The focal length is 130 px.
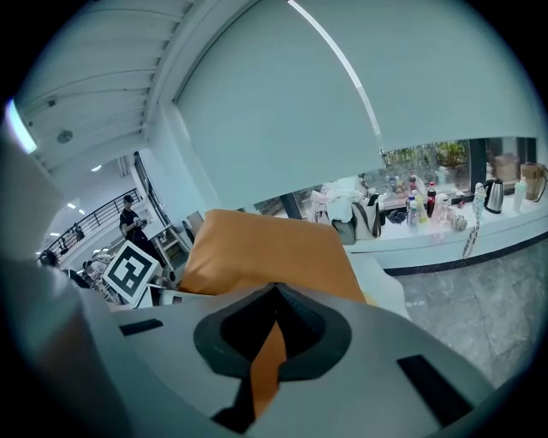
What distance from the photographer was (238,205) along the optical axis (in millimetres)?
1475

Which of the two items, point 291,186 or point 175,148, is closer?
point 291,186

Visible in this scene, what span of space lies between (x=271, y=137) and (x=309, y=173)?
1.364ft

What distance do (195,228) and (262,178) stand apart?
1.621 metres

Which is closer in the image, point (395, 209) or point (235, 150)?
point (395, 209)

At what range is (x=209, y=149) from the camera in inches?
49.73

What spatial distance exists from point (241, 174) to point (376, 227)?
4.006 ft

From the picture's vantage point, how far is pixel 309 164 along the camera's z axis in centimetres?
88.1

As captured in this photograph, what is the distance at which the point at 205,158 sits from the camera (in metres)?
1.364

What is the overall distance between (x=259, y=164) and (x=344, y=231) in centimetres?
86.5

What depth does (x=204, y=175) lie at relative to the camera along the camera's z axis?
1482 mm

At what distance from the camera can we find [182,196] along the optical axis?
5.576 feet

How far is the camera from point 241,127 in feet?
3.184

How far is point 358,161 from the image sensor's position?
71.1cm

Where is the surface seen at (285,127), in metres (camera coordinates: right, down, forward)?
(0.069, -0.678, 0.818)

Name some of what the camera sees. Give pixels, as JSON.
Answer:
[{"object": "cushion", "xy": [257, 252]}, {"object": "pillow", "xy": [266, 364]}]

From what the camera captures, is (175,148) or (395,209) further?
(175,148)

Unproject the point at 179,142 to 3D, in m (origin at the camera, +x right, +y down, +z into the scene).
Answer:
(-1.206, -0.968, 1.238)
